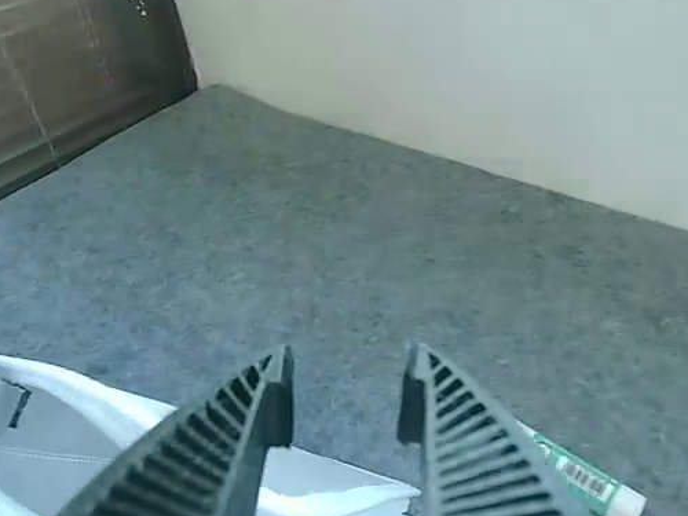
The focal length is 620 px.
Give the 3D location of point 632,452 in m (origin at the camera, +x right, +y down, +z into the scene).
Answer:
(0.157, 0.106, 0.343)

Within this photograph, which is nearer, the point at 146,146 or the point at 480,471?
the point at 480,471

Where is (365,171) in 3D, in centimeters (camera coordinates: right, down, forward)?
(2.0, -8.3, 58.9)

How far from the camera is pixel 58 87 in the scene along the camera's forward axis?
0.69 meters

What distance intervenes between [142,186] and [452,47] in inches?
12.96

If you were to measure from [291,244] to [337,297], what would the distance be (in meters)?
0.08

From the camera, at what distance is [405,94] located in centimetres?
58.1

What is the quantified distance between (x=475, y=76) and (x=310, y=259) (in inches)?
8.17

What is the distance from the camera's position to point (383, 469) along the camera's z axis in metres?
0.35

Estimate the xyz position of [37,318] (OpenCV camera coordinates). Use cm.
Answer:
(-24.1, 4.8, 49.1)

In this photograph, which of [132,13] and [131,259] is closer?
[131,259]

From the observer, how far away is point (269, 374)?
12.2cm

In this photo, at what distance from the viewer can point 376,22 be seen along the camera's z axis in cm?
55.8

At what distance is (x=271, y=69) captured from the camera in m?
0.69

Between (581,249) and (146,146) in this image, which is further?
(146,146)

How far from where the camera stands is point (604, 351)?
39.5cm

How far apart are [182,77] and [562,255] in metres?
0.55

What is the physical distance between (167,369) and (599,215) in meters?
0.35

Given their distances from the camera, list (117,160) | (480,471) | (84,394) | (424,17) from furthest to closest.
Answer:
(117,160) → (424,17) → (84,394) → (480,471)

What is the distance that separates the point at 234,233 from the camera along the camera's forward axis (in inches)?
21.34

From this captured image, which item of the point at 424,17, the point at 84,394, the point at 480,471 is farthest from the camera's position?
the point at 424,17

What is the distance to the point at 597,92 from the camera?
459 mm

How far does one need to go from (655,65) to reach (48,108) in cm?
60.8
